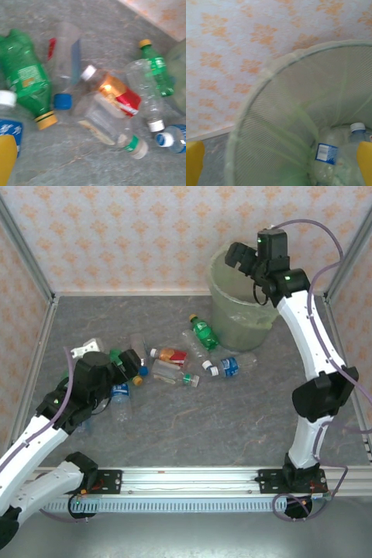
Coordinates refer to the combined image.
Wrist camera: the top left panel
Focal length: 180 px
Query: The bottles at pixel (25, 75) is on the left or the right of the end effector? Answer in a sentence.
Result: Relative to the gripper, the bottles at pixel (25, 75) is on the left.
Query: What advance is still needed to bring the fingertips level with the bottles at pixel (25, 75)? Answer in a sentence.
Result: The fingertips would come level with the bottles at pixel (25, 75) after a forward move of 16.4 cm.
